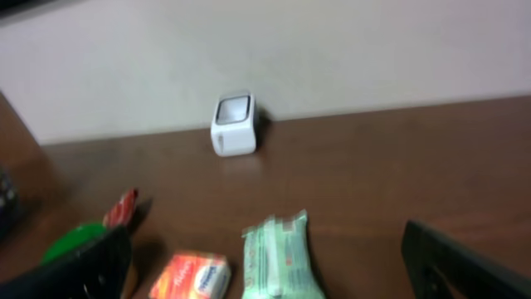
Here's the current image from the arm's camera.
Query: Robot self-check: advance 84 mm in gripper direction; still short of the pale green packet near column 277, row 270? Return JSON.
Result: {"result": true}
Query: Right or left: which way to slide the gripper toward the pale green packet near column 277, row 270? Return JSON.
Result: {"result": "right"}
